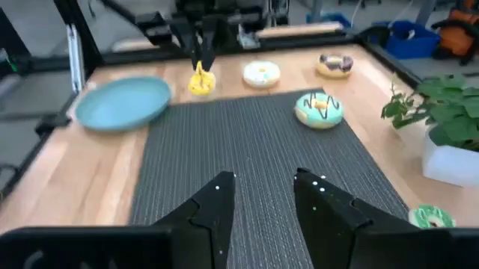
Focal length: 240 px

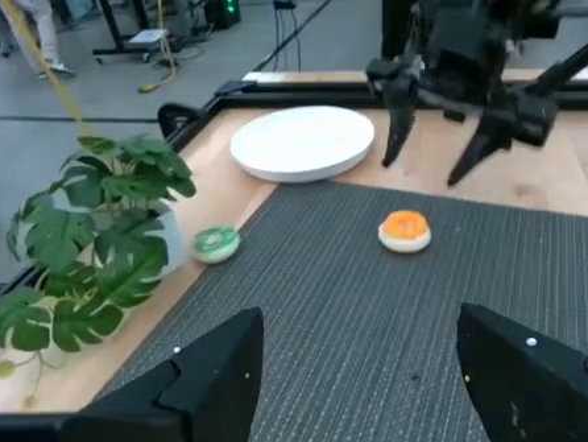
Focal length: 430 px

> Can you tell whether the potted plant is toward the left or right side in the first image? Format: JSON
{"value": "right"}
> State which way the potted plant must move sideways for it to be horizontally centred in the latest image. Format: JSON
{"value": "right"}
